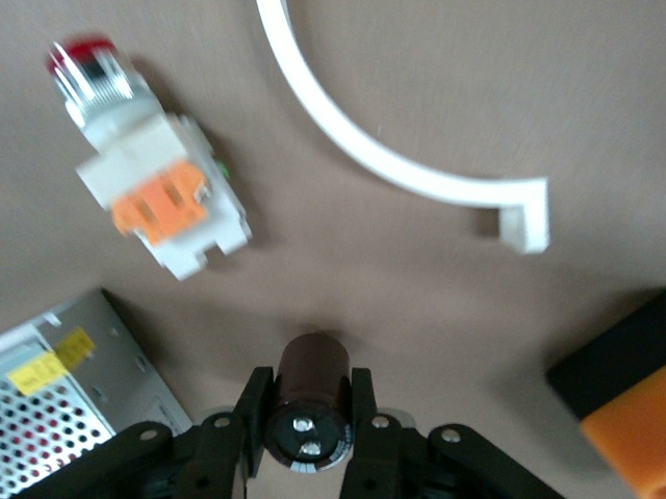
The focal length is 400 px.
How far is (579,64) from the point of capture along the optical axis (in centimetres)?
14.5

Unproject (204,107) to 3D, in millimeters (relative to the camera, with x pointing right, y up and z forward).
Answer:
(-50, 55, 151)

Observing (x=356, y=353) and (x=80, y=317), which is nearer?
(x=80, y=317)

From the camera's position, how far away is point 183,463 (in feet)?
0.349

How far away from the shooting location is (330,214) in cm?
16.2

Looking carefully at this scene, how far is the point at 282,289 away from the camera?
172mm

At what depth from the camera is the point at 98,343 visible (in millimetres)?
158

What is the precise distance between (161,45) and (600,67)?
0.160 meters

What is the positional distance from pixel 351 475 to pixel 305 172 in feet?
0.353

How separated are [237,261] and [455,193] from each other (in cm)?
9.0

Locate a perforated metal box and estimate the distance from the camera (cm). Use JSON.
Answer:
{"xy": [74, 400], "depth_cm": 14.4}

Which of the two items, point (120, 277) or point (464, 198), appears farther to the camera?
point (120, 277)

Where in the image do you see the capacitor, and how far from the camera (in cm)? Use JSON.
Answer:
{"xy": [310, 400], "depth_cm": 12.9}

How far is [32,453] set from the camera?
15.1cm

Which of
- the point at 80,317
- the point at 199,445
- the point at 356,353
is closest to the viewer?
the point at 199,445

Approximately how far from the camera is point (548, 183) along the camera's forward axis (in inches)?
6.21

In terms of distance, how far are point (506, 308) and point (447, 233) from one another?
1.71 inches

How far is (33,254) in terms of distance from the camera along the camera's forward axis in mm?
169

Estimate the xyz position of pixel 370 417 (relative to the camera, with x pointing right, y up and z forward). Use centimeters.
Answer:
(1.0, -4.9, 12.1)
